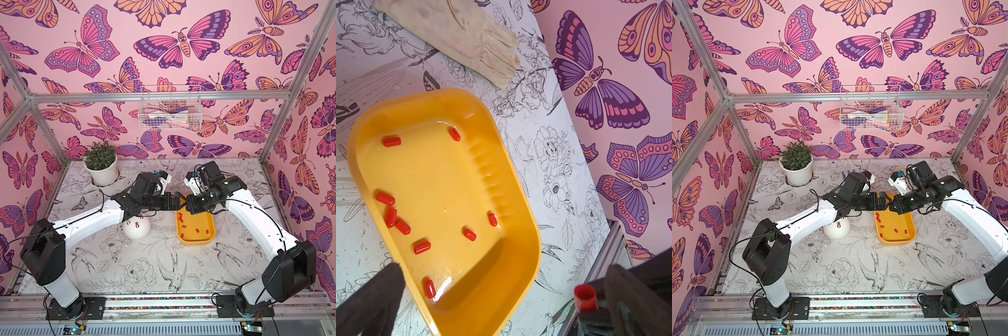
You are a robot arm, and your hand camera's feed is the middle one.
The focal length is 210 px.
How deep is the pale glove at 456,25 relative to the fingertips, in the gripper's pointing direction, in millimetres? 337 millimetres
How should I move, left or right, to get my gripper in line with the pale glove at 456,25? left
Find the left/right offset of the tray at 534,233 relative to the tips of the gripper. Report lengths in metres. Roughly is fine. right by 0.04 metres
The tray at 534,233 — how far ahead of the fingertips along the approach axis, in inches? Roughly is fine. 6 inches
